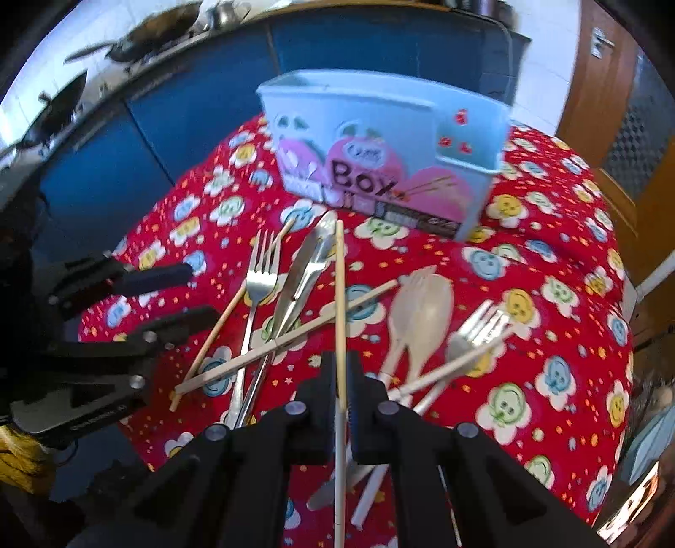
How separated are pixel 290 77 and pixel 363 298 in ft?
0.687

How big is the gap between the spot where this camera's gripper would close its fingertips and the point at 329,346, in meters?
0.036

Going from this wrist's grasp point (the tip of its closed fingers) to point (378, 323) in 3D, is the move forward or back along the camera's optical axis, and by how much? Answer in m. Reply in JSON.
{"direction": "forward", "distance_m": 0.038}

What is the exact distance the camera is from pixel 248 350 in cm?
17.0

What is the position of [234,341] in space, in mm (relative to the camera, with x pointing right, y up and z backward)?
(-75, -35, -175)

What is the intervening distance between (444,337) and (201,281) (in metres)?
0.198

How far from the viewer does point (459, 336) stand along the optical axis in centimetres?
15.4

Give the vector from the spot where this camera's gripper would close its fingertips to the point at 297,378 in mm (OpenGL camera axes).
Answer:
(-27, -18, -27)

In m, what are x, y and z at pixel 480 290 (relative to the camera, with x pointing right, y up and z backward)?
(0.103, 0.002, -0.167)

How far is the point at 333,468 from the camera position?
126 millimetres

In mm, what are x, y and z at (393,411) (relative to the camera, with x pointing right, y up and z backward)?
(17, -37, -74)

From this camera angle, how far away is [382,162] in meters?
0.162

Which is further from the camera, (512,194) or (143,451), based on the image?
(512,194)

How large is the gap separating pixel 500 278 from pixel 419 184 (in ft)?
0.304

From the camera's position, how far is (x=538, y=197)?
0.203 m

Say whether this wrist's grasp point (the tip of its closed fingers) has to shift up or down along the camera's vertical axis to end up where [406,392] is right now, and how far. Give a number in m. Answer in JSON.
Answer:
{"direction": "down", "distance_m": 0.018}

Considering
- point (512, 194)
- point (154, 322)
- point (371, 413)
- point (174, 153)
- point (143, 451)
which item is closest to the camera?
point (371, 413)

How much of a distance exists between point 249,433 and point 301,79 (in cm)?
26.7

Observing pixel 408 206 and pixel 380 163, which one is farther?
pixel 408 206

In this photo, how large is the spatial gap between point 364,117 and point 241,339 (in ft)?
0.569

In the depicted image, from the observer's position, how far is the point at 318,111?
14.7 centimetres

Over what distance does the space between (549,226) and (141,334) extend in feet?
1.087

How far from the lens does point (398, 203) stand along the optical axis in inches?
7.48

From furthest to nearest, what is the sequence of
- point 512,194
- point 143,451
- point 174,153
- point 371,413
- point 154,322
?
point 174,153
point 512,194
point 143,451
point 154,322
point 371,413

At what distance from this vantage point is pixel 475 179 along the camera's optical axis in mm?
143

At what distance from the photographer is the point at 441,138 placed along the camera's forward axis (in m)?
0.177
